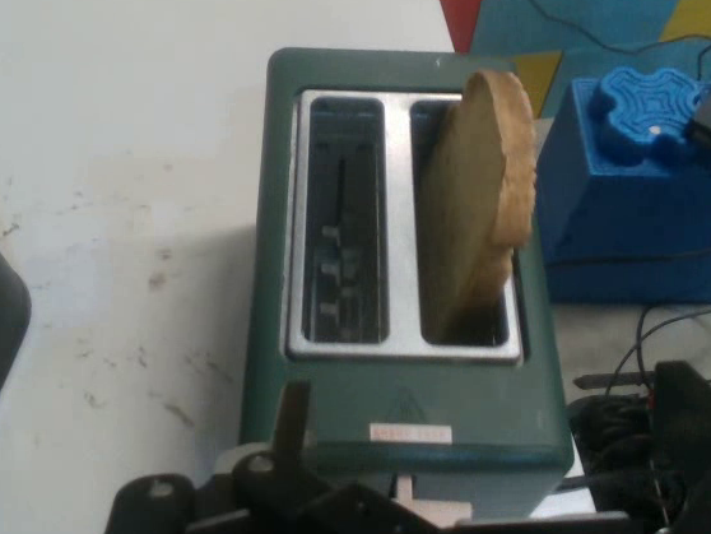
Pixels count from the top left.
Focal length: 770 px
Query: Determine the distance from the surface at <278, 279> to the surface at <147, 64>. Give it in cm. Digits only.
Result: 33.5
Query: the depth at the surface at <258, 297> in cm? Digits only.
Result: 31.3
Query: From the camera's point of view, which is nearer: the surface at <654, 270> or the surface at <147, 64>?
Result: surface at <147, 64>
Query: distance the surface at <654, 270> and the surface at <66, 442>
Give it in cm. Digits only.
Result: 83.1
